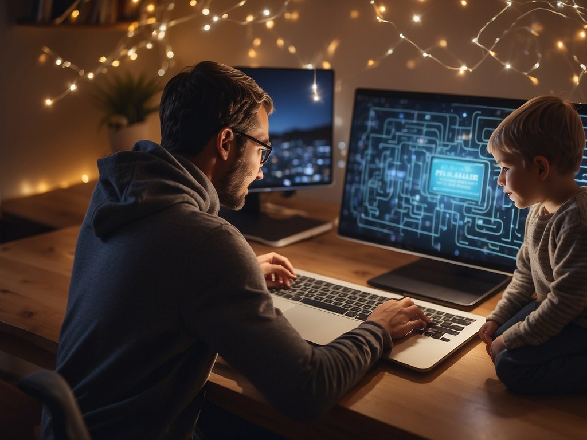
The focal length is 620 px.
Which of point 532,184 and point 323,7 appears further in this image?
point 323,7

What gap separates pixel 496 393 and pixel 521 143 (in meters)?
0.42

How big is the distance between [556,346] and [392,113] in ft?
2.35

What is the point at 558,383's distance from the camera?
0.99 meters

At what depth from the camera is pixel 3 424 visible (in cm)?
171

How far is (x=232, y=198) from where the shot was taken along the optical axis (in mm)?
1238

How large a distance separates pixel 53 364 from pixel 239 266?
586 mm

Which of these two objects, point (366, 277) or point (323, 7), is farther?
point (323, 7)

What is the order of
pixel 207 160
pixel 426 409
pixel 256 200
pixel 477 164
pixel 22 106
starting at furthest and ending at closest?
pixel 22 106 → pixel 256 200 → pixel 477 164 → pixel 207 160 → pixel 426 409

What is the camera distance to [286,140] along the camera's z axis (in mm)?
1784

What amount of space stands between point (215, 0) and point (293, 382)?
5.74ft

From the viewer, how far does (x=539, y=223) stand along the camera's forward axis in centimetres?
110

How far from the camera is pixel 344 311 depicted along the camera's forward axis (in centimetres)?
127

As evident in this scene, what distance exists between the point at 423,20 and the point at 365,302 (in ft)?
3.05

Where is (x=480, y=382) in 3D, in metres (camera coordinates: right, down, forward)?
(0.32, 0.28, 1.04)

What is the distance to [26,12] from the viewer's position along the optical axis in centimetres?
225

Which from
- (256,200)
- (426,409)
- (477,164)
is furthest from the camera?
(256,200)

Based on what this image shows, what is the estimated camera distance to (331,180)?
1848 millimetres

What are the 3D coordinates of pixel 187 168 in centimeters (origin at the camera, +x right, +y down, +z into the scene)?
(-19, -9, 111)

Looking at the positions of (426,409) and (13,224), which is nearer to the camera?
(426,409)

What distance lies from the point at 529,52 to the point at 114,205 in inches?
46.7

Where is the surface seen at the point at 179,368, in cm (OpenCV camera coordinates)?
(-19, 25, 104)

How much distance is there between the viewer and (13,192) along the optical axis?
7.74 ft
